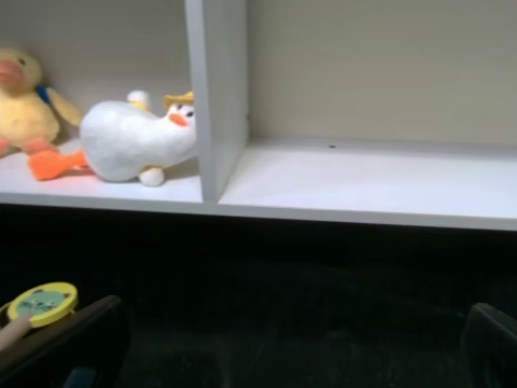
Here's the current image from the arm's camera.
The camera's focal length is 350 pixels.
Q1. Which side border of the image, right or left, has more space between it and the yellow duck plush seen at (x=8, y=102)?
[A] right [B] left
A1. A

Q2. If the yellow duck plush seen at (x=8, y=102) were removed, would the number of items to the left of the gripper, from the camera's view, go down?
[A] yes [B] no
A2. A

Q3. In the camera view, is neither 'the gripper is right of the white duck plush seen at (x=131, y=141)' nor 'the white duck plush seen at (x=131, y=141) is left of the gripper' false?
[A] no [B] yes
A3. B

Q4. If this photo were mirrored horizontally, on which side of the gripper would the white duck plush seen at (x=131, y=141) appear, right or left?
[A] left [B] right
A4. B

